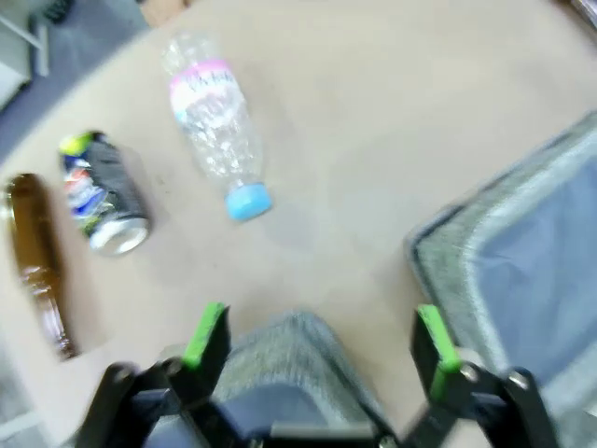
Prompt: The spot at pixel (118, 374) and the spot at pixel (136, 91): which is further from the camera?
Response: The spot at pixel (136, 91)

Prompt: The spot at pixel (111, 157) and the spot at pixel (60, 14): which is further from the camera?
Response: The spot at pixel (60, 14)

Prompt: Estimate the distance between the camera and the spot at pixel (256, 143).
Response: ~0.278 m

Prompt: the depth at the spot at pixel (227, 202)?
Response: ~0.265 m

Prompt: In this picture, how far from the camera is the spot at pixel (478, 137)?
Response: ~0.255 m

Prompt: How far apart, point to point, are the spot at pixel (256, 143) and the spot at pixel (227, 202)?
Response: ~0.057 m

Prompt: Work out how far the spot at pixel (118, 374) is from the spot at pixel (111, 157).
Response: ~0.249 m

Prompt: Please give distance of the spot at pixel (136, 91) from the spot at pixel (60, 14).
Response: ~1.772 m

